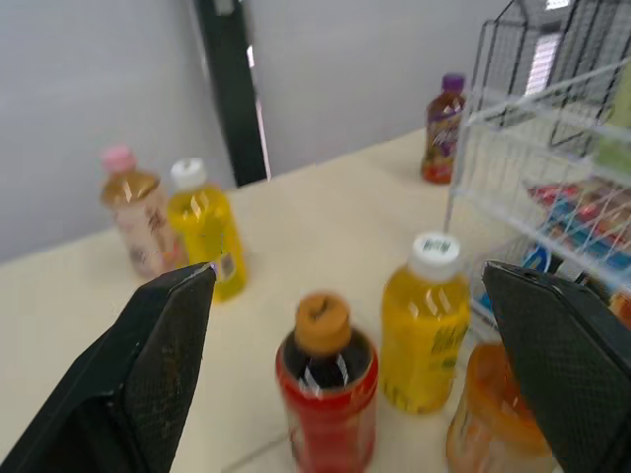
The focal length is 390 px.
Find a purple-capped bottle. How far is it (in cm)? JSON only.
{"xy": [446, 108], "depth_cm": 52.7}
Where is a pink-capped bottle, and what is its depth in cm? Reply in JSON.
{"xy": [134, 196], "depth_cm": 39.0}
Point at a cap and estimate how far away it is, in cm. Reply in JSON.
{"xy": [435, 261], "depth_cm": 22.9}
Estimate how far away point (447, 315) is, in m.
0.241
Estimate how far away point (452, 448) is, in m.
0.262
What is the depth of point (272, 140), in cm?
78.9
